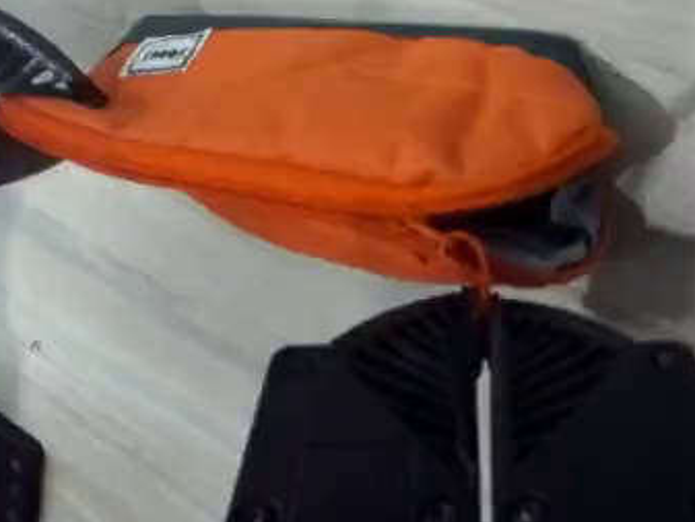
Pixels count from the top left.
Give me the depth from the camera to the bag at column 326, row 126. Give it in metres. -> That's 0.222 m.
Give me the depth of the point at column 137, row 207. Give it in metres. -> That's 0.405 m.
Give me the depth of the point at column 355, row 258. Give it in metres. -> That's 0.242 m.
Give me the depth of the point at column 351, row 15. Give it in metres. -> That's 0.304 m.
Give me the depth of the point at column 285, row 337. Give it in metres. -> That's 0.368 m.
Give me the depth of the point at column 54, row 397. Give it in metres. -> That's 0.487 m.
